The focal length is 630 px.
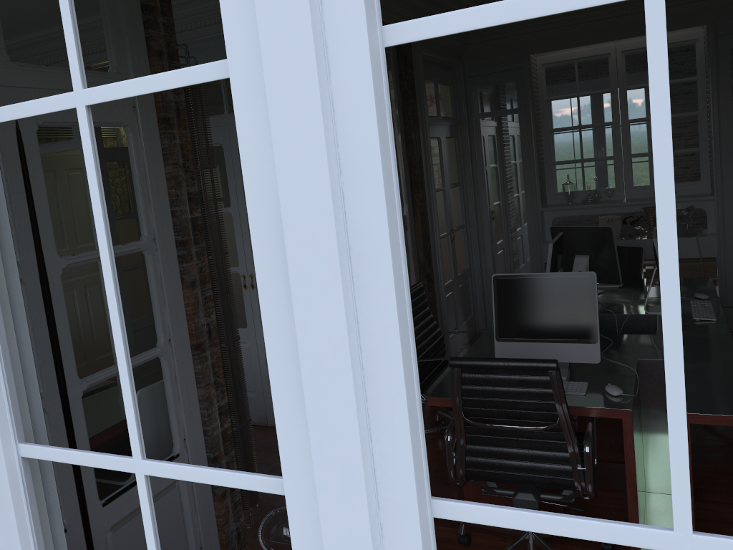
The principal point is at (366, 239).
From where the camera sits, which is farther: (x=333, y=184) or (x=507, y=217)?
(x=507, y=217)

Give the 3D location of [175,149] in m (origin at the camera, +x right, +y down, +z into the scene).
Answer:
(-0.79, -0.38, 2.64)

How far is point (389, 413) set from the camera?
28.8 inches

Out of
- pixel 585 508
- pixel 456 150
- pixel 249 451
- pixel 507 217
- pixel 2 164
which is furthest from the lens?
pixel 507 217

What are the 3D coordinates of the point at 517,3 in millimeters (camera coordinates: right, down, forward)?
(149, -232, 626)

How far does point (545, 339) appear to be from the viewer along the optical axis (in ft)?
9.78

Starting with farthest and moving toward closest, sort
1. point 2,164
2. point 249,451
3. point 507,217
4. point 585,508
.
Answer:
point 507,217 → point 585,508 → point 249,451 → point 2,164

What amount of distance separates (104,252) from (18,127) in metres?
1.38

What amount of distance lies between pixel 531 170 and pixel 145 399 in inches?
180

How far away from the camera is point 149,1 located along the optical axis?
2.54 m

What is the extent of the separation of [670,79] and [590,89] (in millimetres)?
698

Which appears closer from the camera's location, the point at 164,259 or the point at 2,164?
the point at 2,164

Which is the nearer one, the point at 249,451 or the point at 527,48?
the point at 249,451

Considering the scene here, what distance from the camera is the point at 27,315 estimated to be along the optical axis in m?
2.03

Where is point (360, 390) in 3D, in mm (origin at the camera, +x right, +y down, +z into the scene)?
(-7, 175, 734)

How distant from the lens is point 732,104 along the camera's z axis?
210 inches

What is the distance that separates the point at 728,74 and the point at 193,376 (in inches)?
197

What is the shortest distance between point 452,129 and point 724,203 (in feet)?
8.05

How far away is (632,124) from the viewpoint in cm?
602

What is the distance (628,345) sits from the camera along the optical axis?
3.30 metres

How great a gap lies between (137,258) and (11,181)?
0.59 m

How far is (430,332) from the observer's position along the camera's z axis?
400 centimetres

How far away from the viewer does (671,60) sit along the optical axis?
5797 millimetres
